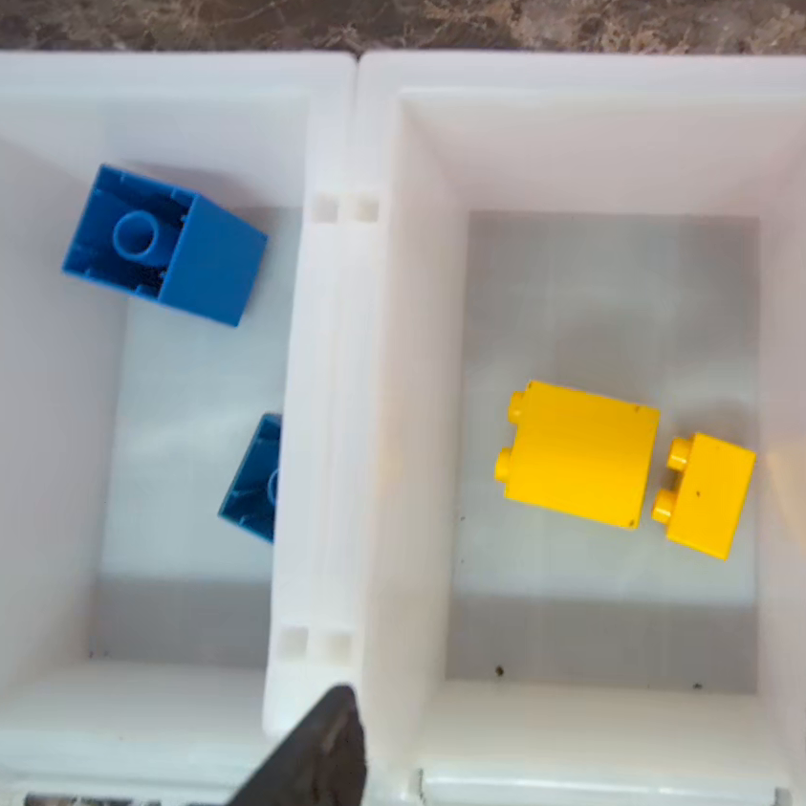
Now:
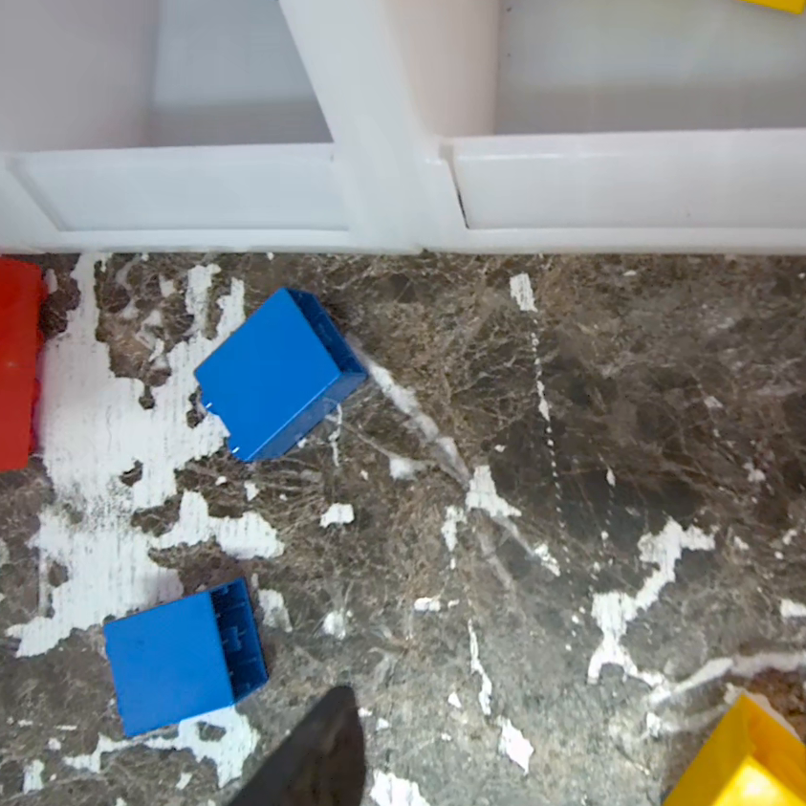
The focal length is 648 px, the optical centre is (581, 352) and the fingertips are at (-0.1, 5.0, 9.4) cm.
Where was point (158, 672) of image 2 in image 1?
out of view
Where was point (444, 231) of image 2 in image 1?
out of view
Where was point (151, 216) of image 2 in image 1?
[99, 770]
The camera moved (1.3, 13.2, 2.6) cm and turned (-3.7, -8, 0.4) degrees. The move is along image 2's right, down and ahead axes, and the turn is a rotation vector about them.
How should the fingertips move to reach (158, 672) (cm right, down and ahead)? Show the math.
Same point in image 1: out of view, so can't triangulate
Depth ≈ 18.9 cm
Right of the camera ≈ -12.4 cm
Down from the camera ≈ 8.8 cm
From the fingertips = (right, down, depth) - fingertips = (-12.4, 8.8, 18.9) - (-0.1, 5.0, 9.4) = (-12.3, 3.8, 9.5) cm
Between the fingers? no
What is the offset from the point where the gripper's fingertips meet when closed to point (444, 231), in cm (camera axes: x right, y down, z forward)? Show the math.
Same point in image 1: out of view, so can't triangulate
Depth ≈ 15.8 cm
Right of the camera ≈ -3.4 cm
Down from the camera ≈ -2.8 cm
From the fingertips = (right, down, depth) - fingertips = (-3.4, -2.8, 15.8) - (-0.1, 5.0, 9.4) = (-3.3, -7.8, 6.4) cm
Between the fingers? no
